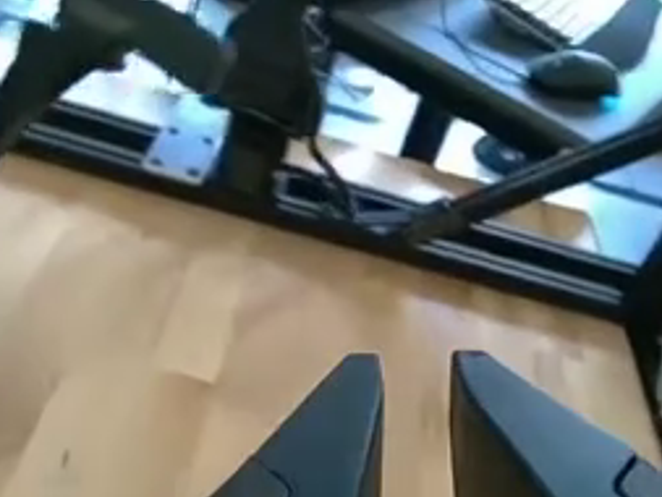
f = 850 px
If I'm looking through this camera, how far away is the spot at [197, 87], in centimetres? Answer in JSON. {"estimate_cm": 31.4}
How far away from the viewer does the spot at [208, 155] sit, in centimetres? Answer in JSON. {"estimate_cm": 72.4}
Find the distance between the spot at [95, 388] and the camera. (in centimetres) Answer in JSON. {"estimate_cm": 52.3}
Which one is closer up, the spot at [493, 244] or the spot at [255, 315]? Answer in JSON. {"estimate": "spot at [255, 315]"}
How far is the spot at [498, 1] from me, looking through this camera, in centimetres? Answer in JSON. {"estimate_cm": 104.0}
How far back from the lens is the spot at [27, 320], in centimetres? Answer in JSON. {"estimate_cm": 55.2}
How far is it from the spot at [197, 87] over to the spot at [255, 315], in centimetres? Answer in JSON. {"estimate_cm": 32.1}
